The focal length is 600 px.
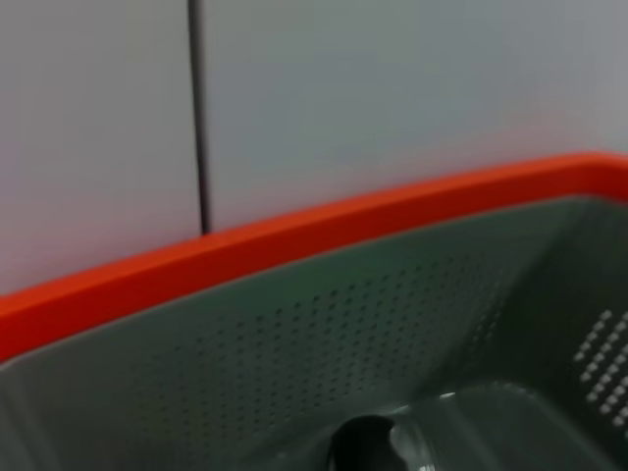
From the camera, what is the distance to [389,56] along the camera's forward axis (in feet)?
0.788

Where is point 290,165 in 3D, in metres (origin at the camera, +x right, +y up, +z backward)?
(-0.007, 0.032, -0.254)

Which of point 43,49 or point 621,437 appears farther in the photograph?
point 621,437

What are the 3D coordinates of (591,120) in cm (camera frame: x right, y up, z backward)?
(15.5, 6.5, -32.9)

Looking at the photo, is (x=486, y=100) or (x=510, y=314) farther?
(x=510, y=314)

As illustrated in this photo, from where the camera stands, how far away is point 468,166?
30.4 centimetres

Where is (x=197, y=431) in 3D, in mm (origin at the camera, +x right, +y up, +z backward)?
(-59, -102, -321)

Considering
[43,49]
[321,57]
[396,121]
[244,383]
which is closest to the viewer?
[43,49]

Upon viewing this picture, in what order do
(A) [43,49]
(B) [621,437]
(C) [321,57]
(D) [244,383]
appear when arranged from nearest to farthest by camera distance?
(A) [43,49], (C) [321,57], (D) [244,383], (B) [621,437]

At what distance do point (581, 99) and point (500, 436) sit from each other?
8.67 inches

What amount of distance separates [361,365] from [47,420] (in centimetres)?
17.1

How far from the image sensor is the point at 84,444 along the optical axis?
0.283m

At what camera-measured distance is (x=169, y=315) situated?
9.92 inches

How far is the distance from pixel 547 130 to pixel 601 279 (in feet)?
0.314

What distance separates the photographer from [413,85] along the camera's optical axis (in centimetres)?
25.6

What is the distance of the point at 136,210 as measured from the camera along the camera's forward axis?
23.6 centimetres

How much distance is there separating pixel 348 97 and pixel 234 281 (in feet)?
0.298

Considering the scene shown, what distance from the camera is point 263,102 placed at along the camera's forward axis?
0.229m

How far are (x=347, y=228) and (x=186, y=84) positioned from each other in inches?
3.85

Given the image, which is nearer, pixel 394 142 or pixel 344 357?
pixel 394 142

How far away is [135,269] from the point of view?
0.232 metres

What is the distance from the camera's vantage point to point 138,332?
250 millimetres

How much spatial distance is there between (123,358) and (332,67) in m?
0.149
